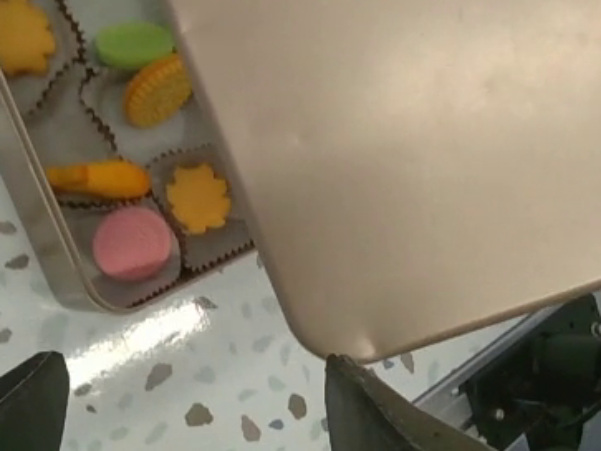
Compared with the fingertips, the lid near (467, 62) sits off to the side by 8.1 cm to the right.
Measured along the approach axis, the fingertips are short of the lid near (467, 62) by 9.1 cm.
